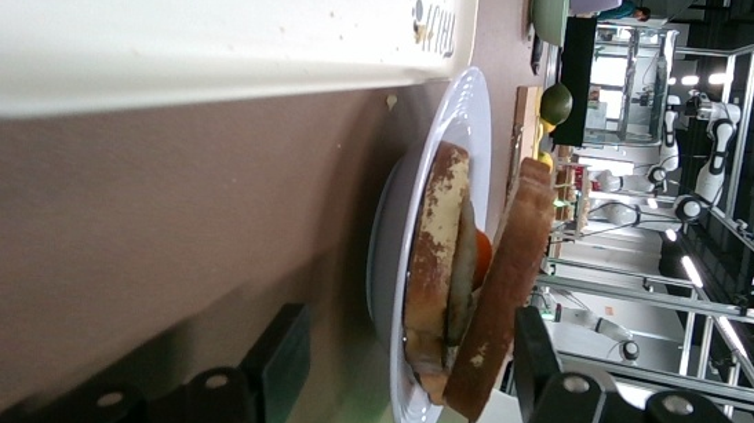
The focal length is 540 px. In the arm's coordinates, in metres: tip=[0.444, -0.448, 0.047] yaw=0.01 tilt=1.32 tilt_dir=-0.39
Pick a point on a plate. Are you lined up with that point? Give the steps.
Plate: at (383, 261)
Going straight down, the gripper lands at: (259, 316)
Error right in the image ~ 0.068 m
Error up in the image ~ -0.027 m, after correcting for the viewing angle (in raw pixels, the point is above the landing spot)
Image right, in the arm's axes = (cos(yaw), sin(yaw)) = (cos(0.01), sin(0.01)) = (1.000, 0.010)
Image up, in the arm's axes = (-sin(yaw), cos(yaw)) = (-0.010, 1.000)
Move = error right * image right + error up * image up = 0.068 * (1.000, 0.010) + (-0.027) * (-0.010, 1.000) = (0.068, -0.026) m
New position = tip + move = (0.444, -0.448) + (0.068, -0.026) = (0.512, -0.474) m
Length of the move = sqrt(0.068**2 + (-0.026)**2) = 0.073 m
Lined up (within 0.02 m)? 0.073 >= 0.02, so no
